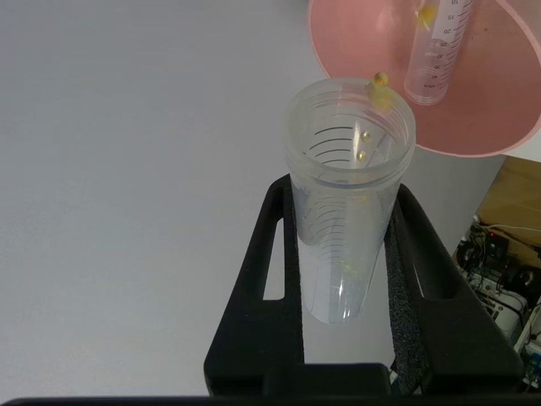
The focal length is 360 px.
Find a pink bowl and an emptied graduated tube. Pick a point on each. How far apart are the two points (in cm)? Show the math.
Pink bowl: pixel (488, 114), depth ≈ 24.3 cm
Emptied graduated tube: pixel (426, 86), depth ≈ 25.4 cm
Gap in the image plane ≈ 4.5 cm
Depth gap = 25.4 − 24.3 = 1.1 cm
Straight-line distance = √(gap in the image plane² + depth gap²) = √(4.5² + 1.1²) = 4.6 cm
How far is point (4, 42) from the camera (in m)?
0.192
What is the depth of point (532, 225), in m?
2.053
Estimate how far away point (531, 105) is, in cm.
20.5
